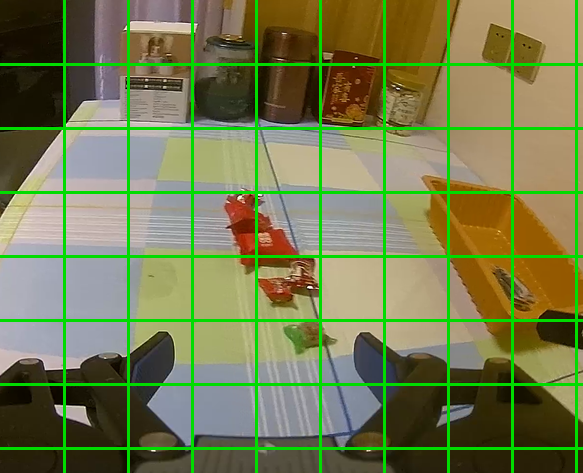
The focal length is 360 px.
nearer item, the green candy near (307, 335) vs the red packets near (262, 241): green candy
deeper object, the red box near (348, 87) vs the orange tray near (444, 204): red box
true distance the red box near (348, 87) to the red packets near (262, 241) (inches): 19.0
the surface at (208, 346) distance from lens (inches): 12.0
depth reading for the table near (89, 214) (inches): 16.1
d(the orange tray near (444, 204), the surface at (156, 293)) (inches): 14.6
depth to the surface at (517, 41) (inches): 21.9
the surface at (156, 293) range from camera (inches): 13.3
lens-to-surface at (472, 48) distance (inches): 27.5
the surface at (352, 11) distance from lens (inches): 27.4
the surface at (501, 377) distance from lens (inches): 3.2
